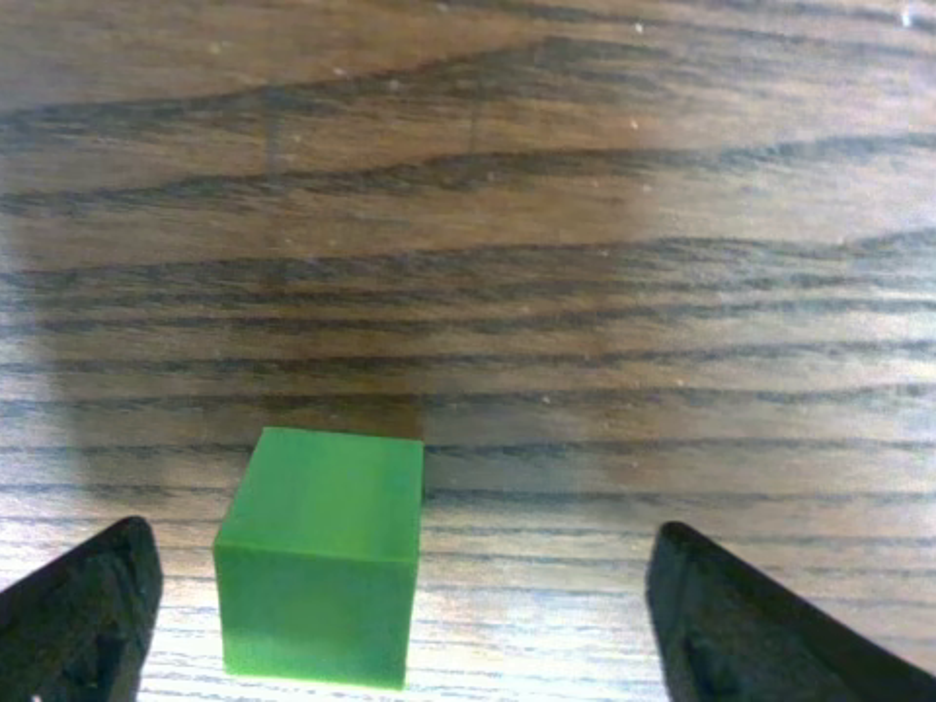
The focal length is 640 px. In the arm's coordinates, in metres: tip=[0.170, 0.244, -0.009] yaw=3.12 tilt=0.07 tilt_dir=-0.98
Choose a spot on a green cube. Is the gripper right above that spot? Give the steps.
Green cube: at (320, 556)
Going straight down, the gripper lands at: (408, 553)
Gap right in the picture ≈ -0.010 m
Gap up in the picture ≈ 0.014 m
Picture right, in the arm's axes = (cos(yaw), sin(yaw)) = (cos(3.12), sin(3.12)) = (-1.000, 0.022)
Picture up, in the arm's axes = (-sin(yaw), cos(yaw)) = (-0.022, -1.000)
Move = gap right × picture right + gap up × picture up = -0.010 × (-1.000, 0.022) + 0.014 × (-0.022, -1.000) = (0.010, -0.014) m
Goal = tip + move = (0.170, 0.244) + (0.010, -0.014) = (0.180, 0.230) m
Distance to move = √(0.010² + (-0.014)²) = 0.017 m
Lined up (within 0.02 m)? 0.017 < 0.02, so yes
